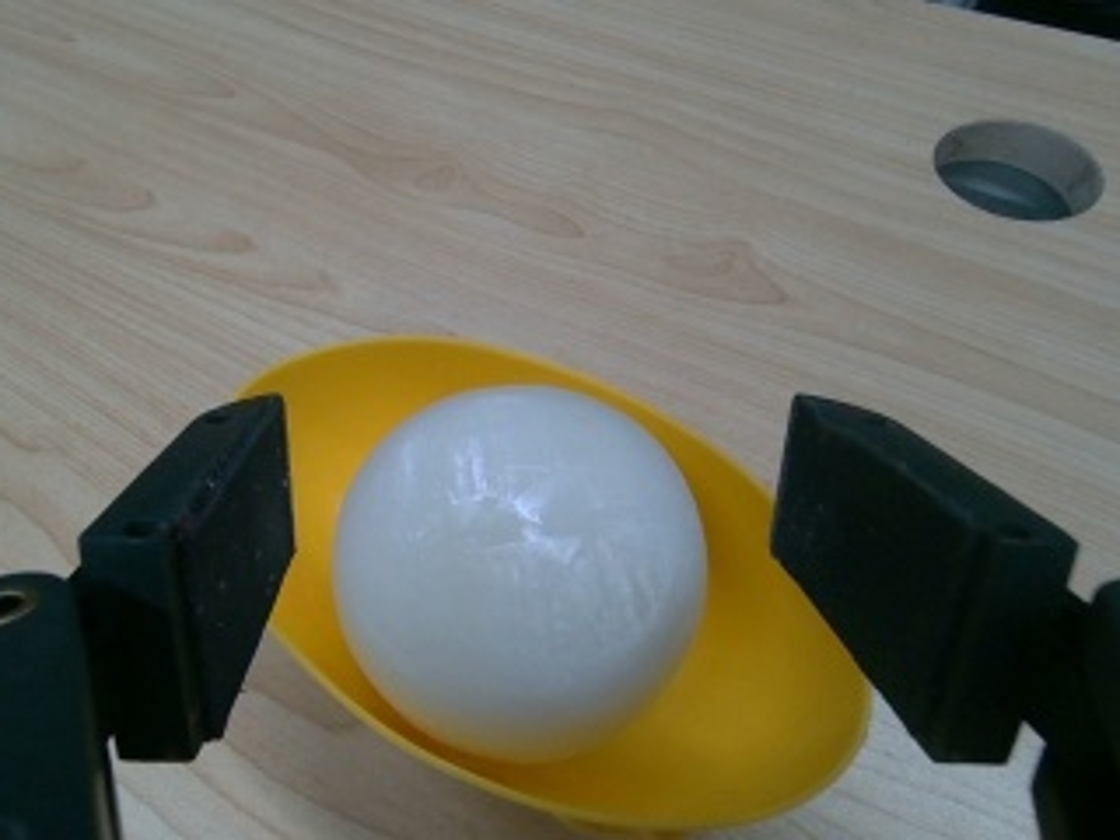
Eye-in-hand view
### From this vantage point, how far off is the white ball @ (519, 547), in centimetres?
12.4 centimetres

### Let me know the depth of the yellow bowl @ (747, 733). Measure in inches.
5.0 inches

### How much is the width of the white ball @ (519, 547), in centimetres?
6.3 centimetres

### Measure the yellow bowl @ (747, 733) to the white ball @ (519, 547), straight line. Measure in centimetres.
5.0 centimetres

